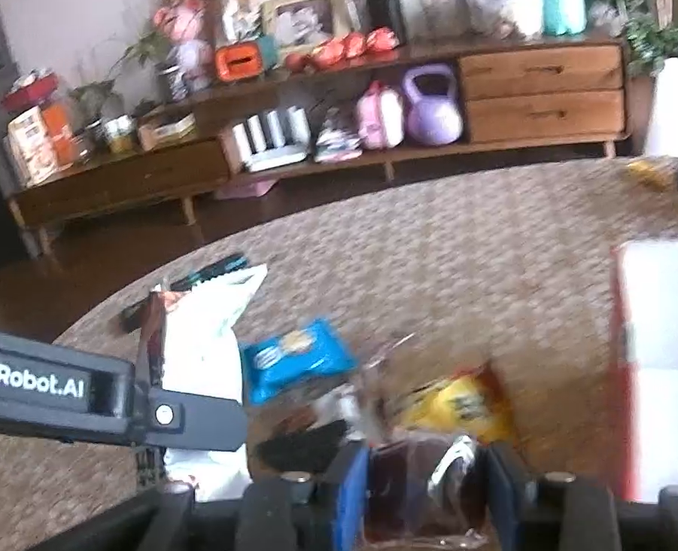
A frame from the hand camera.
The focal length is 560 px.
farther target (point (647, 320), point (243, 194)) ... Point (243, 194)
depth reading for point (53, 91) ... 2.33 m
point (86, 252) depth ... 2.32 m
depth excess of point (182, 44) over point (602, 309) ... 1.57 m
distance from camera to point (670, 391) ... 0.34 m
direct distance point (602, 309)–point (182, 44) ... 2.01 m
